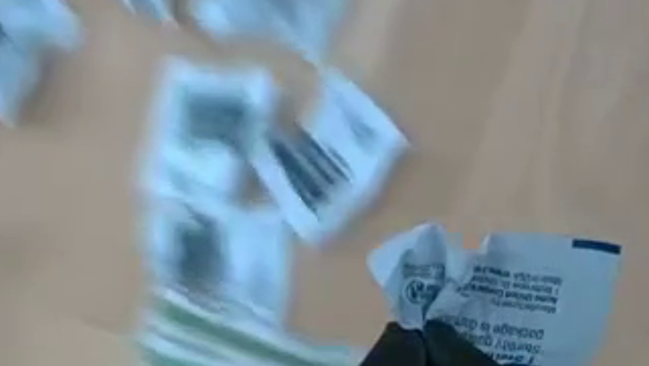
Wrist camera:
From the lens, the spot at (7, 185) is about 27 centimeters away.
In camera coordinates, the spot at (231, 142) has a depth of 25 centimeters.
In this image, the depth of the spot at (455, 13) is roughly 25 centimeters.
